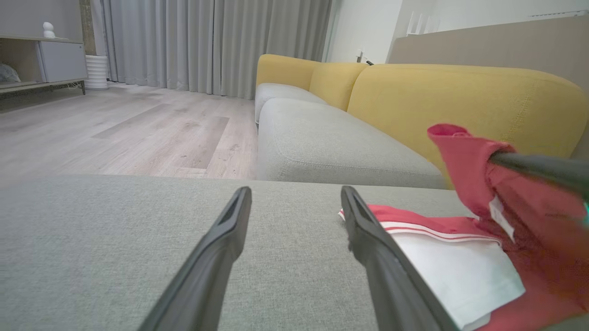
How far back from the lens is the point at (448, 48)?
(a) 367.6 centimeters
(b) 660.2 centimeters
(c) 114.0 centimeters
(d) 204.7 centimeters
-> c
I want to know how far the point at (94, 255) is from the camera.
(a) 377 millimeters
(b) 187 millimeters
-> b
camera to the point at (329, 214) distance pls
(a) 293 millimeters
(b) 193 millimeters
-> a
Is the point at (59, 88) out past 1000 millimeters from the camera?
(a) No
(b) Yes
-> b
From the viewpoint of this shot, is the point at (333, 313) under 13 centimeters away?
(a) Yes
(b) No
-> b
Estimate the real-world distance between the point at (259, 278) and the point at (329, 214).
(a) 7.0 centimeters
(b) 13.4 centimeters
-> b
